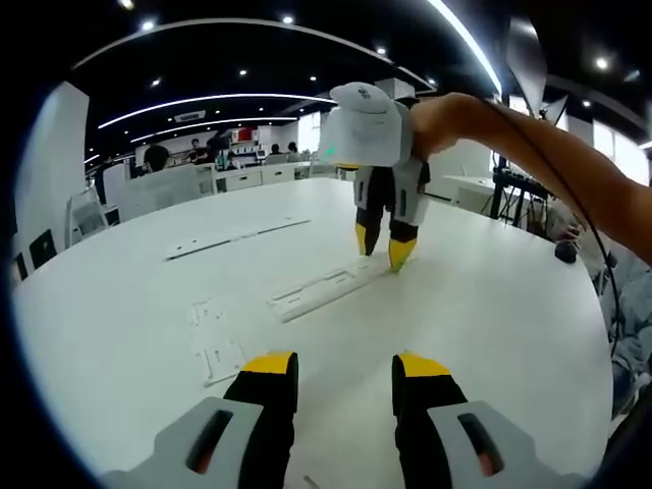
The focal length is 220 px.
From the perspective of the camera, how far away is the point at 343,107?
136 millimetres

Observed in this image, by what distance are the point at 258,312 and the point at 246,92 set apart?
5.413 metres

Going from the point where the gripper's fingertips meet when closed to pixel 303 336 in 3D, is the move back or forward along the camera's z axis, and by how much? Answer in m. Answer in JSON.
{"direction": "forward", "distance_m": 0.041}

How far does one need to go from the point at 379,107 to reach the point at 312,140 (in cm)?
597.1

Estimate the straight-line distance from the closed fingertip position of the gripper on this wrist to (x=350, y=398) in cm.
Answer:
4.6

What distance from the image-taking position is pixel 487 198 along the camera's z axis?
1.857m

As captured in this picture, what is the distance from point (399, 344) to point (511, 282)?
204 mm

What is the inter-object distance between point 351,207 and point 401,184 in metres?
0.333

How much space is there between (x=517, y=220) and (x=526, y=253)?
1332 mm

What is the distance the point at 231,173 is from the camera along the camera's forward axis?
190.6 cm

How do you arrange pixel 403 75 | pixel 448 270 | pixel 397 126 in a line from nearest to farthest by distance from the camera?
pixel 397 126 < pixel 448 270 < pixel 403 75

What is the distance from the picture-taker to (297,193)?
70.3cm

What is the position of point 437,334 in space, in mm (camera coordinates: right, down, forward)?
(84, 72, 163)

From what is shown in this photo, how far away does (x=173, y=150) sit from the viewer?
4374 mm

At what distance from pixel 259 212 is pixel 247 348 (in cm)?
40.9

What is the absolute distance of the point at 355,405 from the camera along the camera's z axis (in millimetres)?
110

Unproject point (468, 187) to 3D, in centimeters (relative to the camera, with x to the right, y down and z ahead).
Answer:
(133.0, -66.0, 189.6)

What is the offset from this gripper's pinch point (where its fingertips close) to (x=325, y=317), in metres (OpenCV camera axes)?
(-0.011, 0.009, 0.062)

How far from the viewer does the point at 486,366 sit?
0.125 m

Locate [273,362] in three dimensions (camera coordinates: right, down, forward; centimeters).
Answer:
(-3.2, 5.4, 9.2)

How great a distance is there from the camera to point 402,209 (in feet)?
0.692

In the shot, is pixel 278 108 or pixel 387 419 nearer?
pixel 387 419

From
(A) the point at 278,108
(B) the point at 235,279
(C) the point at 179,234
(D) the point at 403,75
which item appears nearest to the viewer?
(B) the point at 235,279

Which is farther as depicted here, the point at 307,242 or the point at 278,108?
the point at 278,108

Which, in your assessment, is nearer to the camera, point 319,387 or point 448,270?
point 319,387

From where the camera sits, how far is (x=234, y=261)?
27.6 centimetres

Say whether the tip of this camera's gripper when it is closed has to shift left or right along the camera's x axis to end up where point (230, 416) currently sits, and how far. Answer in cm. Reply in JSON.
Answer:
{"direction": "left", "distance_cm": 3.4}
